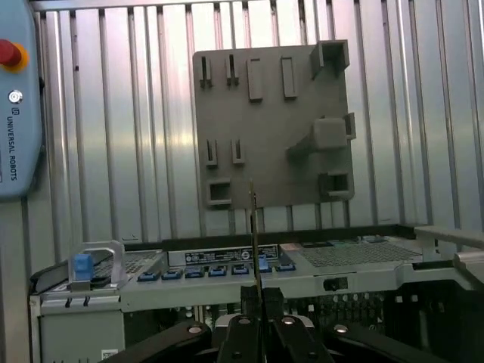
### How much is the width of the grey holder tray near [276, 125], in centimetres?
Probably around 20.0 cm.

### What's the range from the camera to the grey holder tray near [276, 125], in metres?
0.405 m or so.

